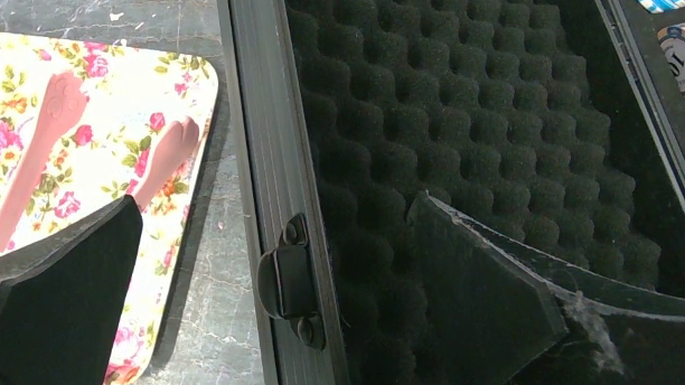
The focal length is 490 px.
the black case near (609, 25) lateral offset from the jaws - Right by 175 mm.
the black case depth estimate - 253 mm.
